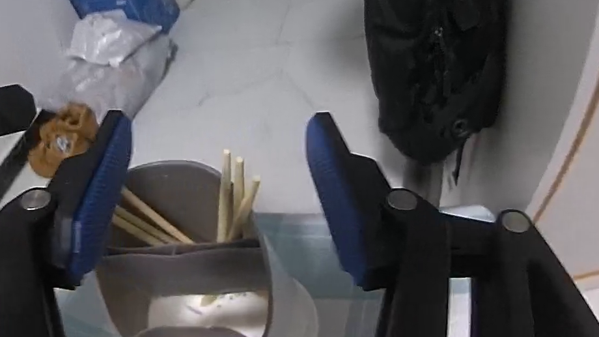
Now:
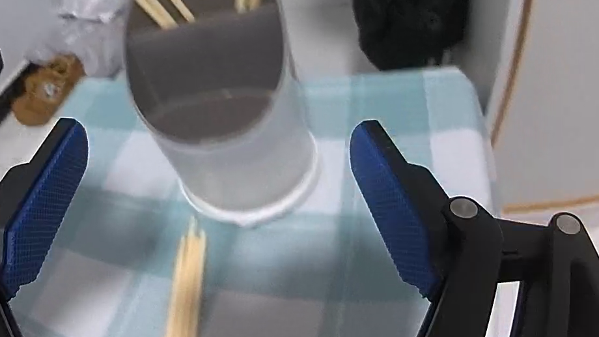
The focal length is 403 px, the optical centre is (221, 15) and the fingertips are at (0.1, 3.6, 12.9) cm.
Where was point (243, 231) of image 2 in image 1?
out of view
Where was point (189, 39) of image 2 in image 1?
[176, 262]
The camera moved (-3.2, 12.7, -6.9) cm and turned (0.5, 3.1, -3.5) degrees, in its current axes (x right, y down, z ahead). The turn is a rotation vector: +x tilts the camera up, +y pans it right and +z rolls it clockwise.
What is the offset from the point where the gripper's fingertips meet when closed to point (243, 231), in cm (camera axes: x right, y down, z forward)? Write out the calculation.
Same point in image 1: out of view, so can't triangulate
Depth by eye: about 27.3 cm
Right of the camera: about 1.7 cm
Down from the camera: about 16.2 cm
From the fingertips = (right, down, depth) - fingertips = (1.7, 16.2, 27.3) - (0.1, 3.6, 12.9) = (1.6, 12.6, 14.4) cm
Between the fingers? no
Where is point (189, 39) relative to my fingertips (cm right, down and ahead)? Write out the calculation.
Same point in image 1: (176, 262)
Lens distortion: too large to triangulate
Depth by eye: about 26.9 cm
Right of the camera = (x - centre x) * depth / focal length = (189 - 221) * 26.9 / 403 = -2.1 cm
Down from the camera = (y - centre y) * depth / focal length = (39 - 15) * 26.9 / 403 = 1.6 cm
From the fingertips = (right, down, depth) - fingertips = (-2.1, 1.6, 26.9) - (0.1, 3.6, 12.9) = (-2.2, -2.0, 14.0) cm
Between the fingers? no
